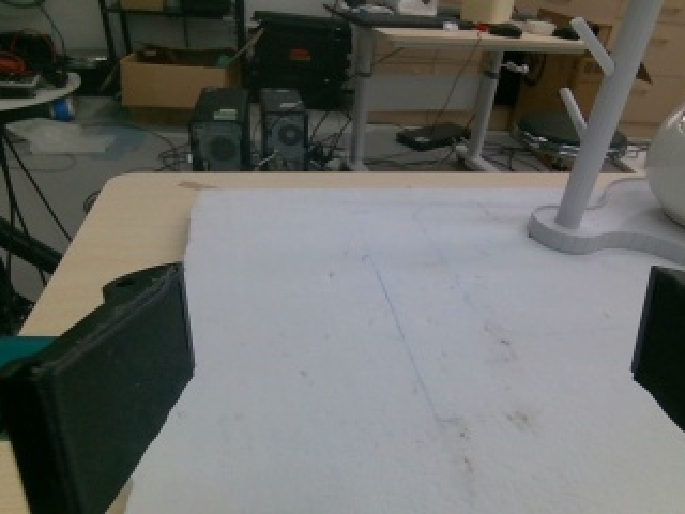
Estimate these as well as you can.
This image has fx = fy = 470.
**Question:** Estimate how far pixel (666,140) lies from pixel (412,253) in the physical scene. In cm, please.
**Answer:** 23.8 centimeters

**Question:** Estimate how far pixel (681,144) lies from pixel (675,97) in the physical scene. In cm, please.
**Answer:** 300.9 centimeters

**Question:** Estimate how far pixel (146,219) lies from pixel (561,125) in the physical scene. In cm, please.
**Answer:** 128.4 centimeters

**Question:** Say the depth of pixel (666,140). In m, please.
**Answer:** 0.370 meters

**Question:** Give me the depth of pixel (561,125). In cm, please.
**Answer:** 133.3 centimeters

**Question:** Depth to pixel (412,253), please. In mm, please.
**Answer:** 349 millimeters

